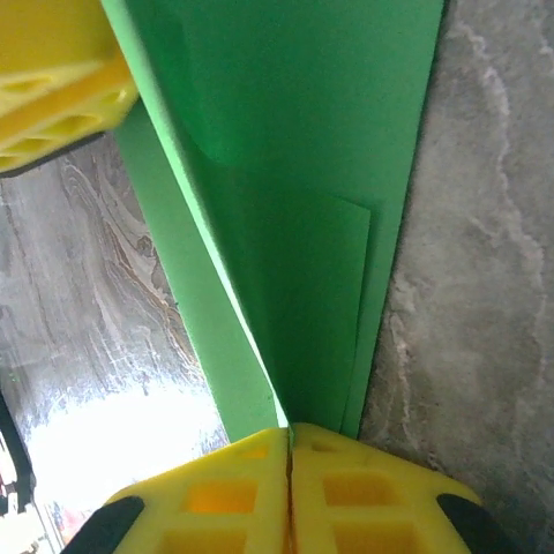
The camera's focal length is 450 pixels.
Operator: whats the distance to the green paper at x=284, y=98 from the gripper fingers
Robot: approx. 2.7 in
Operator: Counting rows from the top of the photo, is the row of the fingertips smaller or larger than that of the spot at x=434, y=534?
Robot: smaller
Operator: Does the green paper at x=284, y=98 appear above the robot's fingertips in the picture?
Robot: yes
